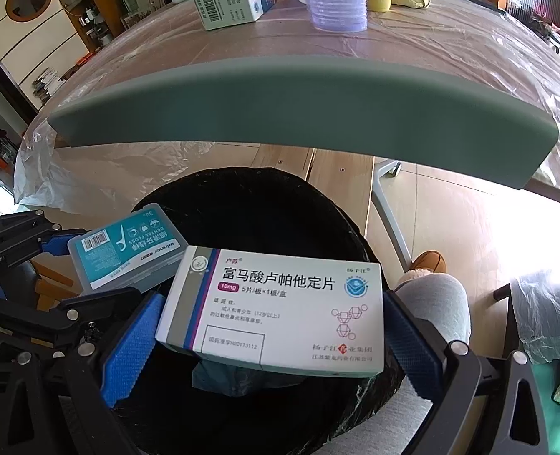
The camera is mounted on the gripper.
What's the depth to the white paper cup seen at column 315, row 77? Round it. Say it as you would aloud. not in frame
Is a black bag visible? (Y/N) Y
Where in the image can you see a white medicine box? column 282, row 307
